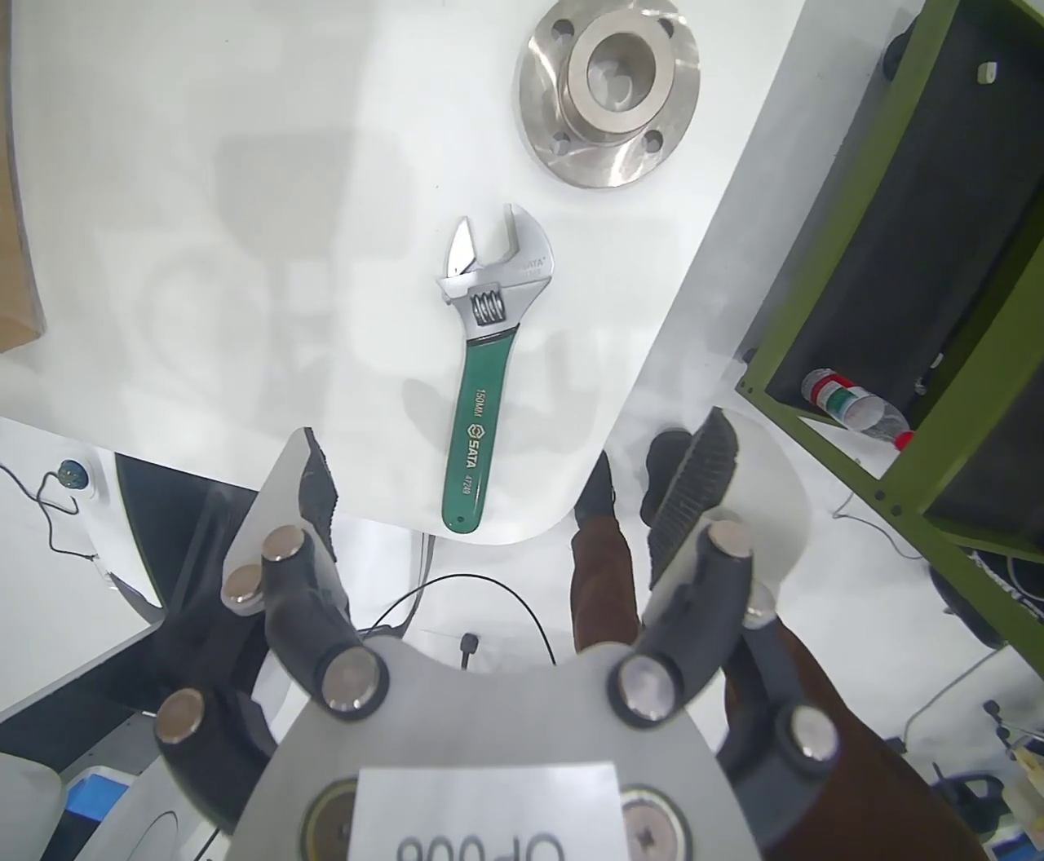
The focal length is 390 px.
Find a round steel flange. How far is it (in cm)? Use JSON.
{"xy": [609, 86], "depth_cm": 11.5}
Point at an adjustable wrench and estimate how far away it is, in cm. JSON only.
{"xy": [485, 381], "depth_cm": 16.3}
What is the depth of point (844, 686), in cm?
132.5
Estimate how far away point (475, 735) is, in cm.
5.2
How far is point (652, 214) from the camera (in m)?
0.14
